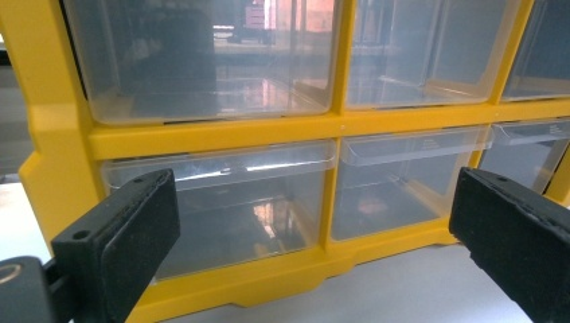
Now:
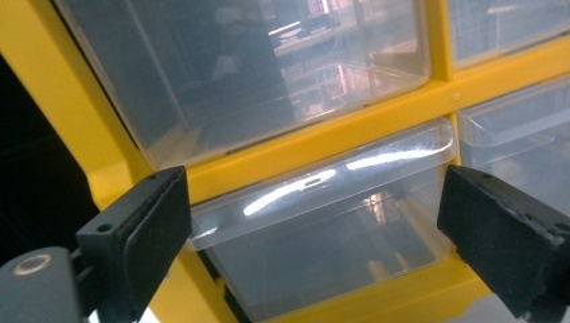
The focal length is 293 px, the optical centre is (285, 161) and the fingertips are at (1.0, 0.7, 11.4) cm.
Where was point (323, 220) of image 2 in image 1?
[224, 206]
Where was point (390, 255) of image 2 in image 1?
[274, 240]
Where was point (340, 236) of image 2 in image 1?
[235, 221]
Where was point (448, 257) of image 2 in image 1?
[315, 246]
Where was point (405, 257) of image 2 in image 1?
[284, 243]
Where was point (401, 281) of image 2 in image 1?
[275, 259]
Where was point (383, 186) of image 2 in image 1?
[282, 180]
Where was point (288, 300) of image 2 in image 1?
[181, 265]
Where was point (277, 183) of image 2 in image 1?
[203, 157]
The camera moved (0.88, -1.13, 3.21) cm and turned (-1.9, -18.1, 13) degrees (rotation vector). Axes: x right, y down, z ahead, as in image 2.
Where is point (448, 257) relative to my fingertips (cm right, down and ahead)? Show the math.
In image 1: (315, 246)
Lens distortion: small
With the camera's turn undone = (315, 246) rotated by (1.9, 18.1, -13) degrees = (433, 223)
Parallax in y = 223 - 257 = -34 px
Pixels from centre = 223 - 161 = 62 px
Depth = (focal length * move down - pixels from centre * move ahead) / parallax = (293 * (-1.13) - 62 * 3.21) / (-34) = (-331.09 - 199.02) / (-34) = -530.11 / (-34) = 15.6 cm
Right of the camera ~ 8.8 cm
Down from the camera ~ 5.2 cm
From the fingertips = (right, down, depth) - fingertips = (8.8, 5.2, 15.6) - (1.0, 0.7, 11.4) = (7.8, 4.5, 4.2) cm
Between the fingers? no
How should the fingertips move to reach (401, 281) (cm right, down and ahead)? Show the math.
In image 1: (275, 259)
Lens distortion: small
With the camera's turn undone = (275, 259) rotated by (1.9, 18.1, -13) degrees = (391, 242)
Parallax in y = 242 - 281 = -39 px
Pixels from centre = 242 - 161 = 81 px
Depth = (focal length * move down - pixels from centre * move ahead) / parallax = (293 * (-1.13) - 81 * 3.21) / (-39) = (-331.09 - 260.01) / (-39) = -591.1 / (-39) = 15.2 cm
Right of the camera = (x - centre x) * depth / focal length = (401 - 285) * 15.2 / 293 = 6.0 cm
Down from the camera = (y - centre y) * depth / focal length = (281 - 161) * 15.2 / 293 = 6.2 cm
From the fingertips = (right, down, depth) - fingertips = (6.0, 6.2, 15.2) - (1.0, 0.7, 11.4) = (5.0, 5.5, 3.8) cm
Between the fingers? no
